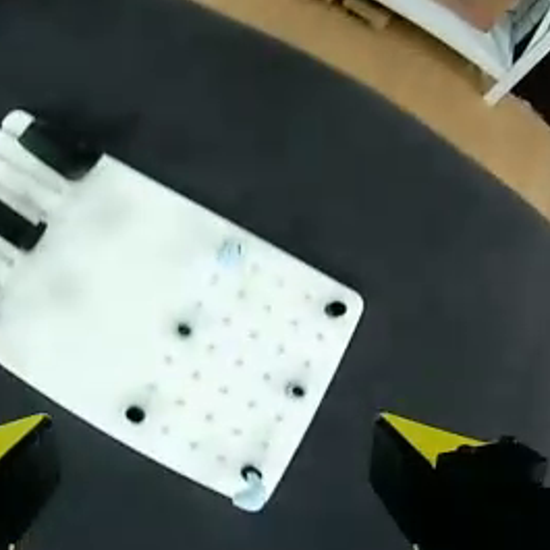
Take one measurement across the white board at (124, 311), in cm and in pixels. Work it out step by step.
True size ≈ 15.8 cm
Edges: (69, 410), (188, 200)
Size in pixels = √((188 - 69)² + (410 - 200)²) = 241 px
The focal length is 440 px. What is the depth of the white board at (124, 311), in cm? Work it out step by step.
Depth = focal length × true size / size in pixels = 440 × 15.8 / 241 = 28.8 cm
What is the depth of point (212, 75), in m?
0.34
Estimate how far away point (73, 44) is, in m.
0.33
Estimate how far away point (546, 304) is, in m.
0.33
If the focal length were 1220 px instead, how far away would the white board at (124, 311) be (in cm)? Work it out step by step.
Depth = focal length × true size / size in pixels = 1220 × 15.8 / 241 = 80.0 cm
